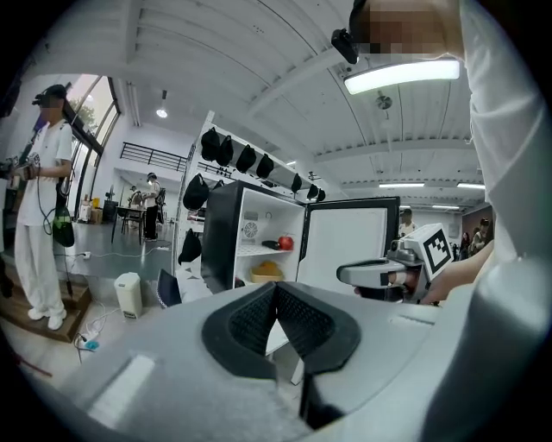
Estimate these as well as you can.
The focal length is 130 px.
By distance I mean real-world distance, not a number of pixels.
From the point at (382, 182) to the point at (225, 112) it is 4.77 m.
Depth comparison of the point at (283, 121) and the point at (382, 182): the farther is the point at (382, 182).
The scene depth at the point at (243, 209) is 0.67 m.
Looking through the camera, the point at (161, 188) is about 2.36 m away.
